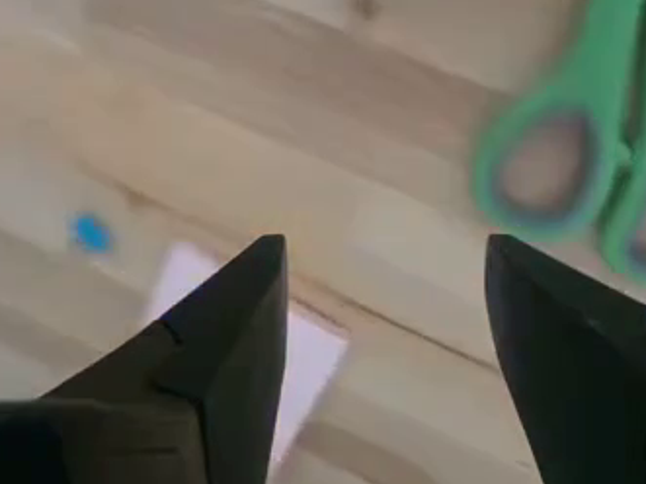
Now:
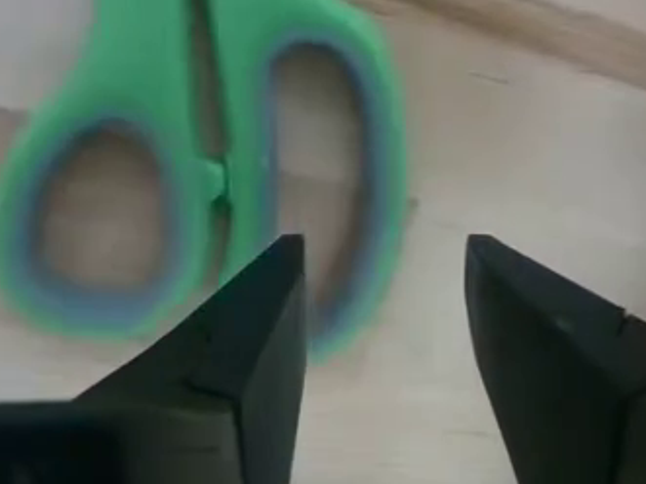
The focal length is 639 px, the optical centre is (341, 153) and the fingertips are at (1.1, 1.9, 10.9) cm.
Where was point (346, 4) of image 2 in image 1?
out of view
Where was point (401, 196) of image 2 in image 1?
out of view
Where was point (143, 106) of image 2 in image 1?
[582, 108]
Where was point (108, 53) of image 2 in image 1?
[573, 73]
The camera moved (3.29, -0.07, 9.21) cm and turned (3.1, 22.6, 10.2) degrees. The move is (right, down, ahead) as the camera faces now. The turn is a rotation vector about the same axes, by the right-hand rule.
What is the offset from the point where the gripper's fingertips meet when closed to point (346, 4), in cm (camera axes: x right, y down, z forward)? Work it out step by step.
In image 1: out of view, so can't triangulate
Depth by eye: about 13.1 cm
Right of the camera = (x - centre x) * depth / focal length = (346 - 341) * 13.1 / 639 = 0.1 cm
Down from the camera = (y - centre y) * depth / focal length = (4 - 153) * 13.1 / 639 = -3.1 cm
Offset = (right, down, depth) - fingertips = (0.1, -3.1, 13.1) - (1.1, 1.9, 10.9) = (-1.0, -5.0, 2.2) cm
Between the fingers? no
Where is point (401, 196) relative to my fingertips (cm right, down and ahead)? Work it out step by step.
In image 1: out of view, so can't triangulate
Depth by eye: about 14.8 cm
Right of the camera = (x - centre x) * depth / focal length = (401 - 341) * 14.8 / 639 = 1.4 cm
Down from the camera = (y - centre y) * depth / focal length = (196 - 153) * 14.8 / 639 = 1.0 cm
Offset = (right, down, depth) - fingertips = (1.4, 1.0, 14.8) - (1.1, 1.9, 10.9) = (0.3, -0.9, 3.9) cm
Between the fingers? no
